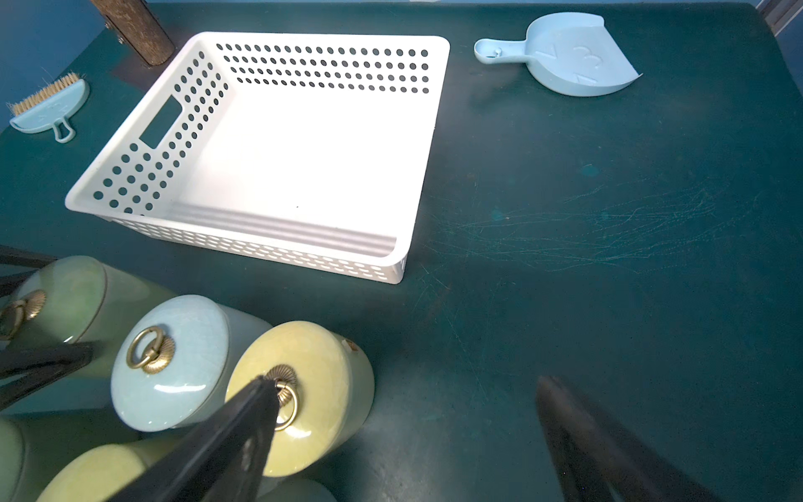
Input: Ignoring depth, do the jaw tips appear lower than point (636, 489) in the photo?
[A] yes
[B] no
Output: [B] no
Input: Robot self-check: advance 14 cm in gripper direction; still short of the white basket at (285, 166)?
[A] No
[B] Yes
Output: [B] Yes
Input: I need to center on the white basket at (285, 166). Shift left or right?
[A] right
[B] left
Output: [B] left
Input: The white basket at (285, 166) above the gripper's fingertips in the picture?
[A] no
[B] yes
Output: [B] yes
